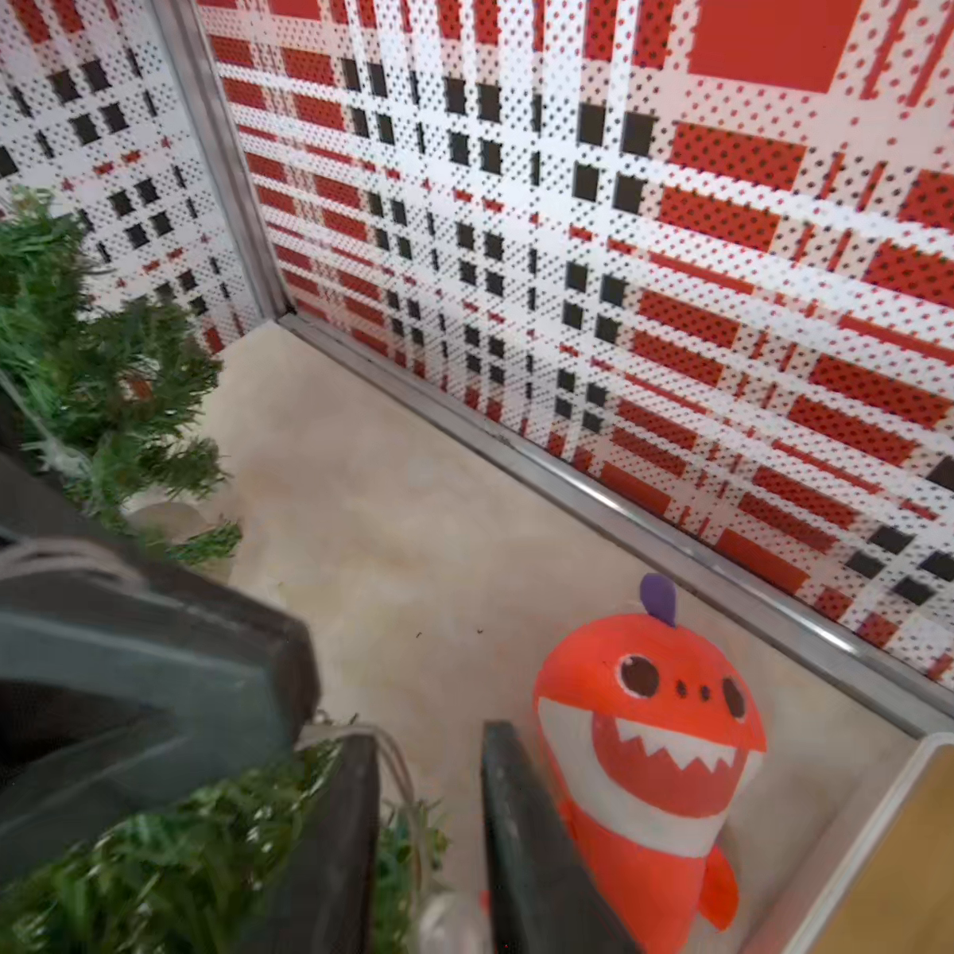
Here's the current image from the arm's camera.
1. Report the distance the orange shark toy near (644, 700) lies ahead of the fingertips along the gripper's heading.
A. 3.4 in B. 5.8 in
B.
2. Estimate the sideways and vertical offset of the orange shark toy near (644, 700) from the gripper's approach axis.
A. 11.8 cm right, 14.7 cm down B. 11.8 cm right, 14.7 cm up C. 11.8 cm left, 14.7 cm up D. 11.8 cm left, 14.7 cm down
A.
